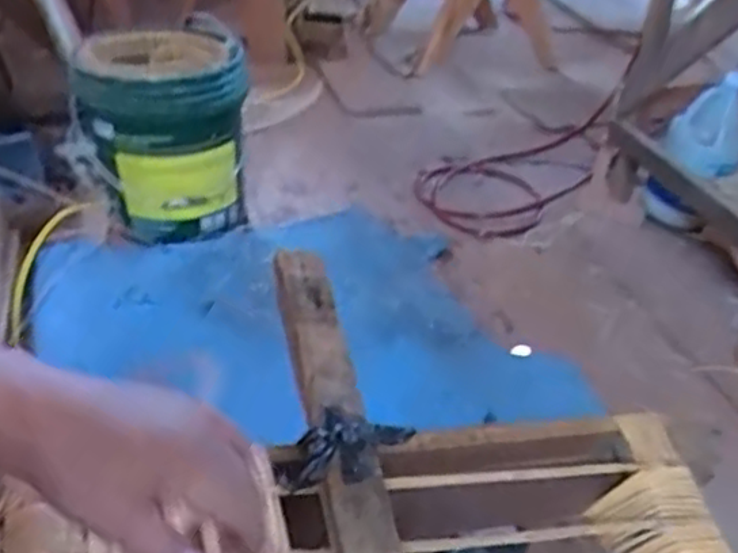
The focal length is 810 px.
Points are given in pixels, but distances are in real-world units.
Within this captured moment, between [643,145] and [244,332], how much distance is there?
0.867 m

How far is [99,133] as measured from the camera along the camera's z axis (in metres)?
1.497

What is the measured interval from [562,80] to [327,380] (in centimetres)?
219.4

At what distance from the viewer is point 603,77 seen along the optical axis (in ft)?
8.121

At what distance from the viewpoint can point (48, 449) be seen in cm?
35.7

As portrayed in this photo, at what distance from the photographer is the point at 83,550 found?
1.709 feet

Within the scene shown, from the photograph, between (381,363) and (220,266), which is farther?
(220,266)

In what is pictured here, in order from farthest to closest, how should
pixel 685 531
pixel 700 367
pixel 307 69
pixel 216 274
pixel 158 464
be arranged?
pixel 307 69
pixel 216 274
pixel 700 367
pixel 685 531
pixel 158 464

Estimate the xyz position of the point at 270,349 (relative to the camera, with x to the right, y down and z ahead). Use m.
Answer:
(-0.159, 0.120, 1.346)

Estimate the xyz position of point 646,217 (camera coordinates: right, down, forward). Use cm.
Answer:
(60.0, -12.8, 172.7)

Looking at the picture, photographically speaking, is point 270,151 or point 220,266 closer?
point 220,266

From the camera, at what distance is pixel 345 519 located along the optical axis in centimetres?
58.5

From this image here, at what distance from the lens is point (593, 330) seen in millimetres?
1410

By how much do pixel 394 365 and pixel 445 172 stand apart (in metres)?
0.707

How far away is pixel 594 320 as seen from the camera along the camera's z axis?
142.4 centimetres

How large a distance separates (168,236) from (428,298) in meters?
0.526

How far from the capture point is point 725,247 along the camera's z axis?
1467 mm

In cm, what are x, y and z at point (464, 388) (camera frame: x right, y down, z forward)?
(14.9, 17.4, 125.3)

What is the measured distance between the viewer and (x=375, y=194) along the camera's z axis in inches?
70.70

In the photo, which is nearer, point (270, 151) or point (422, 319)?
point (422, 319)

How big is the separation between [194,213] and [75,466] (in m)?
1.250

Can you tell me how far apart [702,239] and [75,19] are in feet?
5.180

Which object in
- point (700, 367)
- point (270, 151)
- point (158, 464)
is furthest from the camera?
point (270, 151)
